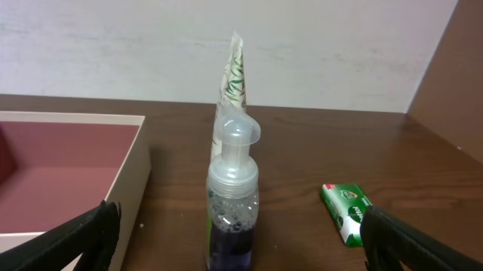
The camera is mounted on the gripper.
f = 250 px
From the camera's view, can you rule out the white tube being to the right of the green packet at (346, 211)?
yes
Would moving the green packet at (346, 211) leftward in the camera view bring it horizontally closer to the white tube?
yes
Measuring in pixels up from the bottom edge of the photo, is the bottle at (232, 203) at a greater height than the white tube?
no
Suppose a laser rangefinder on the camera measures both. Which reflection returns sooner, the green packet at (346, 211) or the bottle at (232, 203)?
the bottle
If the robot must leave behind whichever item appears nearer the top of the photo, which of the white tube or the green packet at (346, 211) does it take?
the green packet
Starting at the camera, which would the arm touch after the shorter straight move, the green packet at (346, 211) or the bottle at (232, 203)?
the bottle
